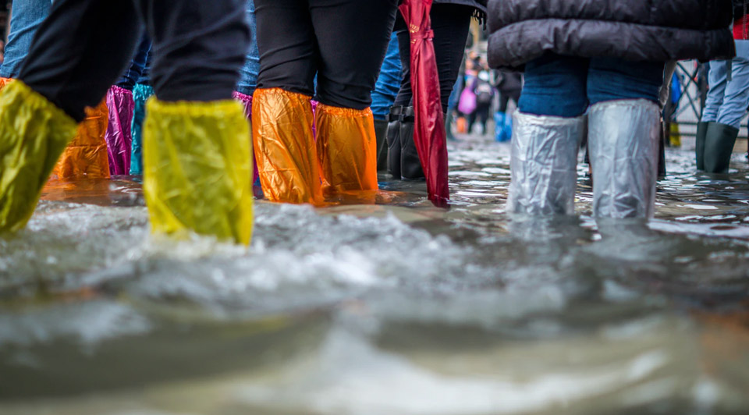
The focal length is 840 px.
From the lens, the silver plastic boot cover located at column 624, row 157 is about 1.87 m away.
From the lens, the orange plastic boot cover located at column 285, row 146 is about 2.14 m away.
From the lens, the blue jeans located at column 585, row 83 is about 1.99 m away.
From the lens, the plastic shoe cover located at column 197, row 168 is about 1.51 m away.
